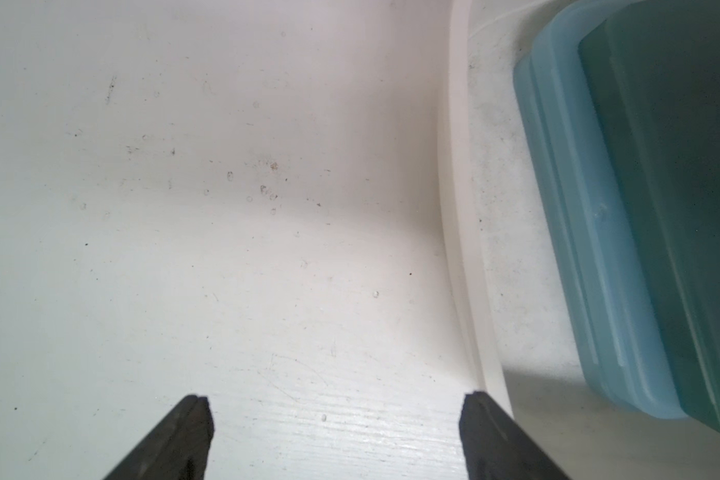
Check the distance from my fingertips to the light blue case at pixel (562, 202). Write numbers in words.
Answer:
eighteen centimetres
